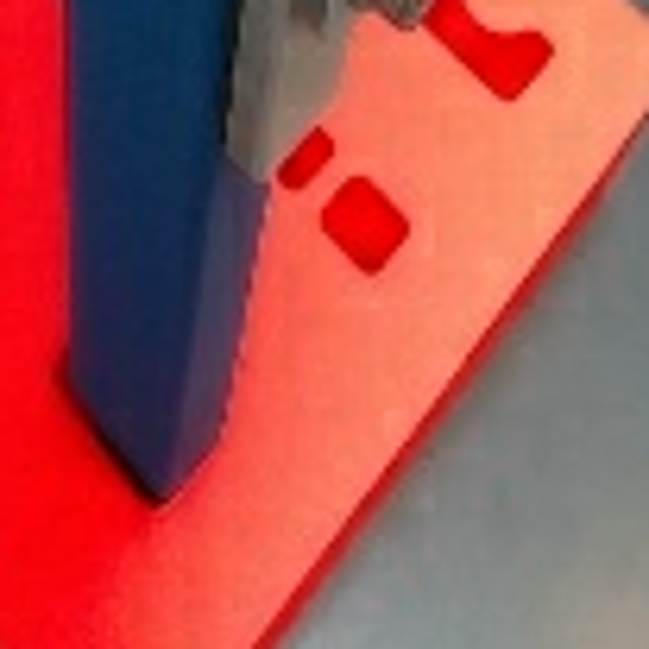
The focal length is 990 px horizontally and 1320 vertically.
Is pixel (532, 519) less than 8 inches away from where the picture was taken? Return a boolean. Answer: false
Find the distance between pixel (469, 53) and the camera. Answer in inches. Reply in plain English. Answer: Pixel (469, 53) has a depth from the camera of 11.8 inches.
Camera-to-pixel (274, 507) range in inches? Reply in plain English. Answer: Pixel (274, 507) has a depth from the camera of 8.6 inches.
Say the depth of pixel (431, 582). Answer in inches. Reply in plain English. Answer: The estimated depth of pixel (431, 582) from the camera is 10.9 inches.
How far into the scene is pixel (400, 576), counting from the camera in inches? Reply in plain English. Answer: Pixel (400, 576) appears at a camera distance of 10.8 inches.
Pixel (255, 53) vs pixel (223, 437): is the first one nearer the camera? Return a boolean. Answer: true
